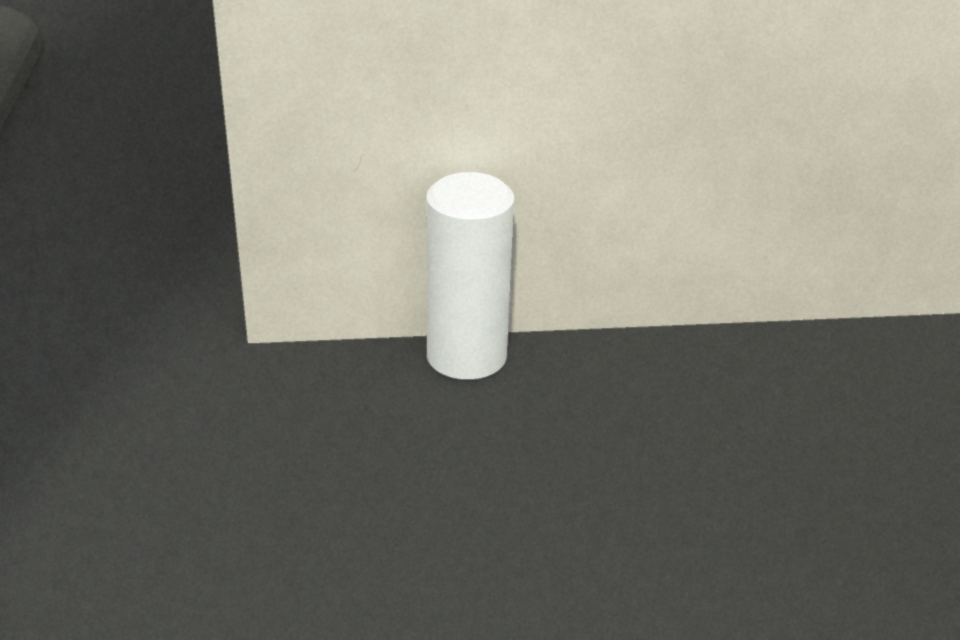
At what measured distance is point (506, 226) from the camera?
0.872 feet

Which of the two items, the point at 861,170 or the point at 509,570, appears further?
the point at 861,170

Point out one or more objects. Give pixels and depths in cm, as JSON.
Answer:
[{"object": "cylinder", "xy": [468, 274], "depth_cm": 26.8}]

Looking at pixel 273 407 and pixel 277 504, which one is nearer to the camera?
pixel 277 504

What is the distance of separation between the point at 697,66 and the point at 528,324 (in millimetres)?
72

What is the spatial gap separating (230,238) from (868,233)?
0.157m

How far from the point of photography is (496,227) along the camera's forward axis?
263 millimetres

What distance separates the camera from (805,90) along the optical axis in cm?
27.1

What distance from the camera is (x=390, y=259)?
286 millimetres

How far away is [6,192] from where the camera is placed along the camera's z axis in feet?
1.137

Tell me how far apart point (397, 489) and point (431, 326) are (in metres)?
0.041

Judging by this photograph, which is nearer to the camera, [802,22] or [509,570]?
[509,570]

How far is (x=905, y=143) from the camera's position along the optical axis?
28.2 cm

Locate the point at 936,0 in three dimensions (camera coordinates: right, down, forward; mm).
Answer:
(93, -65, 262)

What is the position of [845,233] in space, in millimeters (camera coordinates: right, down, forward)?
(83, -20, 294)

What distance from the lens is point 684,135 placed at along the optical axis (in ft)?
0.902

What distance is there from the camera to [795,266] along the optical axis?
0.298 metres

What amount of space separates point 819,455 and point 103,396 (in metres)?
0.153
